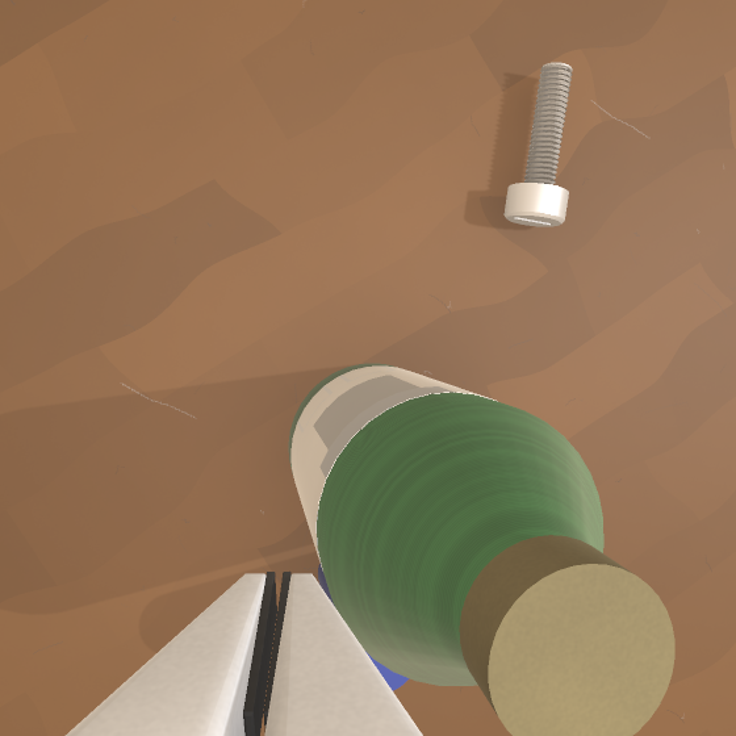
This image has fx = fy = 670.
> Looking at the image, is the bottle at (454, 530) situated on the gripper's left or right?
I'd say right.
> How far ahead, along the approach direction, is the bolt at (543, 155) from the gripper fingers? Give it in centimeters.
18.9 cm.
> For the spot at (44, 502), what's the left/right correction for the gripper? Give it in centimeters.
Something like 10.3 cm to the left.
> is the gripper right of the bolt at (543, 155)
no
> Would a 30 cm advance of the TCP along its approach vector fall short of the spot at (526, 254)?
no
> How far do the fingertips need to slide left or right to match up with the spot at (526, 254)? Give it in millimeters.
Roughly 79 mm to the right for the spot at (526, 254).
